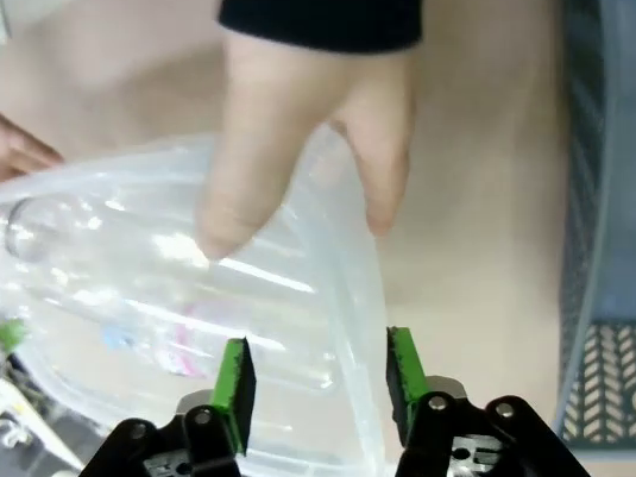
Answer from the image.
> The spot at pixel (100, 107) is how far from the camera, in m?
0.360 metres.
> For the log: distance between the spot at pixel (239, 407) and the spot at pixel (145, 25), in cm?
30.3 centimetres.
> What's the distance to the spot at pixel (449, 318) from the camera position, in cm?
34.7 centimetres.
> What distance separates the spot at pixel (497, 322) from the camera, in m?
0.332 metres.
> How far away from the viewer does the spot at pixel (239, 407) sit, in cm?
12.2 centimetres.
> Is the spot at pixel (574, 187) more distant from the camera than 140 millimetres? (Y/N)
Y.
